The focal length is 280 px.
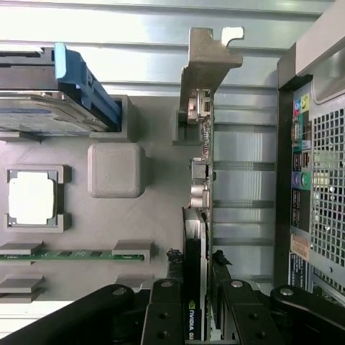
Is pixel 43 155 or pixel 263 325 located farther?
pixel 43 155

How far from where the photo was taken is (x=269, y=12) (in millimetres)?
293

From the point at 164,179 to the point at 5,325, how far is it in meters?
0.225

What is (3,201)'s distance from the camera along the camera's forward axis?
0.286 metres

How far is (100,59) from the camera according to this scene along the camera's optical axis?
0.296 m

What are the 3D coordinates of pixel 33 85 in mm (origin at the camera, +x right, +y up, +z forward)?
(-67, 42, 139)

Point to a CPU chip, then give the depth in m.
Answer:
[32, 199], 0.273 m

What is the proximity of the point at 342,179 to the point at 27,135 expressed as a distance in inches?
10.35

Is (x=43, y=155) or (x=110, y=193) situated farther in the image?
(x=43, y=155)

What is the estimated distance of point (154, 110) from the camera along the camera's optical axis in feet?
0.946

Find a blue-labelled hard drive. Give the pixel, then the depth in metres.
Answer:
(34, 118), 0.199 metres

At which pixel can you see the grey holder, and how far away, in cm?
[156, 143], 28.8 cm

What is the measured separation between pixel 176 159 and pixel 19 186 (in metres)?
0.153

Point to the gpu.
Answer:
(198,180)

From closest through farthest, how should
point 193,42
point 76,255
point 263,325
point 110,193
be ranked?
1. point 263,325
2. point 193,42
3. point 110,193
4. point 76,255

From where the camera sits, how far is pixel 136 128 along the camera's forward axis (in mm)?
287

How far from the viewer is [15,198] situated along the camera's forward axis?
0.273m

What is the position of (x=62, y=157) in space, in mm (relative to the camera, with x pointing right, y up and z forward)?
(-110, 15, 288)

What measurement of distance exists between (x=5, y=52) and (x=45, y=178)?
15.5cm

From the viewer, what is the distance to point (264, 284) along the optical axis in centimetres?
29.3

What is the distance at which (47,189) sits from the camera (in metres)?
0.274

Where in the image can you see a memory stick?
[72, 253]
